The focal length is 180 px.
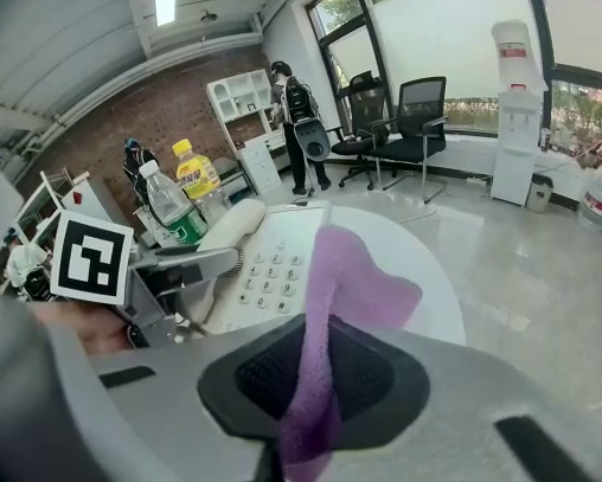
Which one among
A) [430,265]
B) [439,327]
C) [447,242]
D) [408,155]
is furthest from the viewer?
[408,155]

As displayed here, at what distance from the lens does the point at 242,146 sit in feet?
9.461

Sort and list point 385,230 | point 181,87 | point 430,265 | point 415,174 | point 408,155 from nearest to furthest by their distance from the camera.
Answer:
point 430,265 → point 385,230 → point 408,155 → point 415,174 → point 181,87

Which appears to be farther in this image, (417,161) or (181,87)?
(181,87)

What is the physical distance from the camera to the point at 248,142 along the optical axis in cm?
283.8

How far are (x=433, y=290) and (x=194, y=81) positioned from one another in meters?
3.759

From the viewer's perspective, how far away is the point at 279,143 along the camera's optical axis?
253.0cm

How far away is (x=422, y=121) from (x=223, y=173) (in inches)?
115.28

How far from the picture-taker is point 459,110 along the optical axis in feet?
3.722

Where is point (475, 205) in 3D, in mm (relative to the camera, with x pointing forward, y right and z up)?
(1010, 1364, 262)

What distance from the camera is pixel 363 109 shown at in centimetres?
163.4

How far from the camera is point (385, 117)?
5.951 feet

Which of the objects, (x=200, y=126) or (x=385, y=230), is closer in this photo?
(x=385, y=230)

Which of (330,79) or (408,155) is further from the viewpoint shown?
(330,79)

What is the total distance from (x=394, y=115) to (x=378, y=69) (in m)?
0.606

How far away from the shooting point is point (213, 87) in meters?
2.063

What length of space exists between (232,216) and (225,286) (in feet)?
0.335

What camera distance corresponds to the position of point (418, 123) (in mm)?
1155

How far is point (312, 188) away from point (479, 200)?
176.5 cm

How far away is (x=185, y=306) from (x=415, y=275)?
27.2 centimetres

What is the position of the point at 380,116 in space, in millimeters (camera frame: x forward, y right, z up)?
(1511, 822, 1307)

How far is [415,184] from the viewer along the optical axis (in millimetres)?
1532

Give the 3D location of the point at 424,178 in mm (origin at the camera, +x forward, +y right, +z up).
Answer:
(1122, 936, 473)
